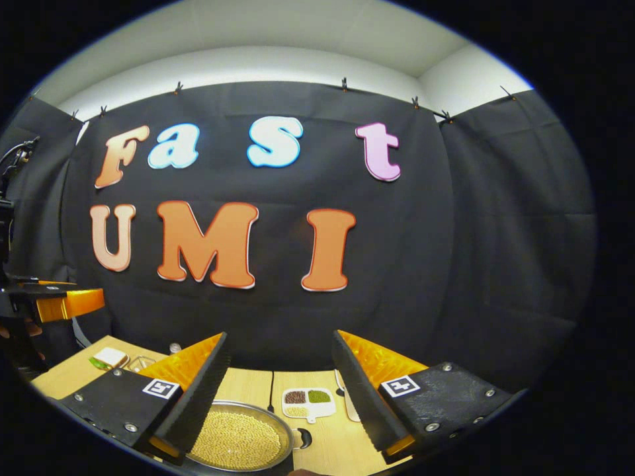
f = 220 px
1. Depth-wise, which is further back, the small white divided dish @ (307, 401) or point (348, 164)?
point (348, 164)
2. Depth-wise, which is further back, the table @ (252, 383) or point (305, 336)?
point (305, 336)
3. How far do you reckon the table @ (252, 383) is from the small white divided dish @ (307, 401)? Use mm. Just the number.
181
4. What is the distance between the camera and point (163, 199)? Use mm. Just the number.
497
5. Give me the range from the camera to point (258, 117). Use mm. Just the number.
545
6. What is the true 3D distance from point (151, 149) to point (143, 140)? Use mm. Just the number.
76
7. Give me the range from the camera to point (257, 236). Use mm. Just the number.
575
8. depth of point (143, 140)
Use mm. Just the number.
482
